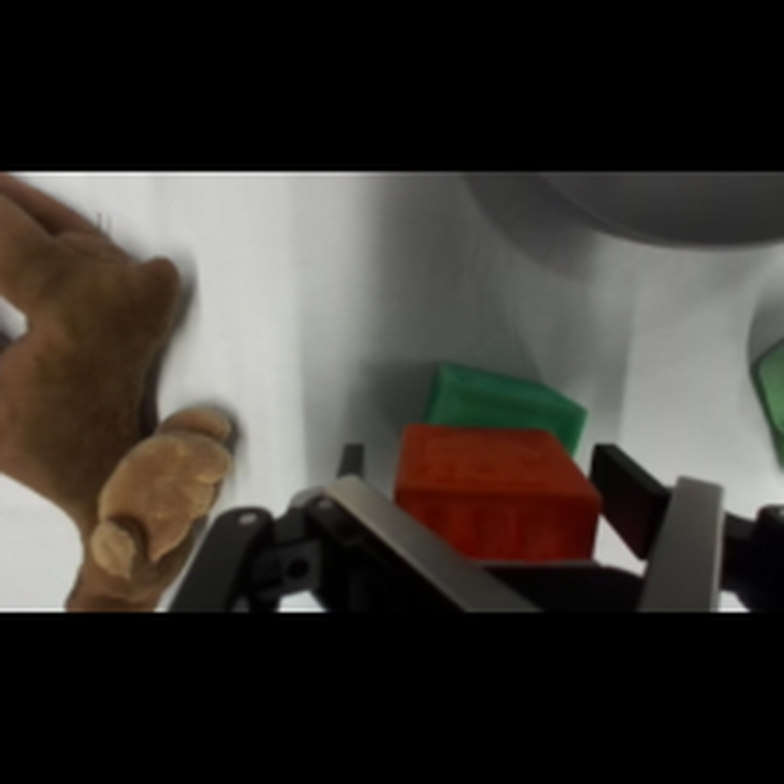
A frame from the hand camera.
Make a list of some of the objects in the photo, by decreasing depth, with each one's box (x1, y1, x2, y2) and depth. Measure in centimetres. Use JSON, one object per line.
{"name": "brown stuffed animal", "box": [0, 175, 231, 612], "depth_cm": 17.2}
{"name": "dark gray bowl", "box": [542, 172, 784, 248], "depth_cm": 16.6}
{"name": "green object", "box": [427, 364, 588, 455], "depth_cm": 16.1}

